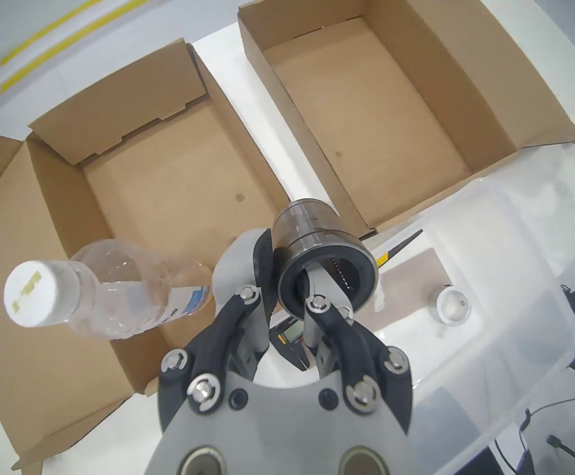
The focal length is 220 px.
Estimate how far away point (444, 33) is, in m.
0.25
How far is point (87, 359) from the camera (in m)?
0.20
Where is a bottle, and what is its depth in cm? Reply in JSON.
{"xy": [117, 289], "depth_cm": 11.6}
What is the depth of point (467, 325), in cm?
26.7
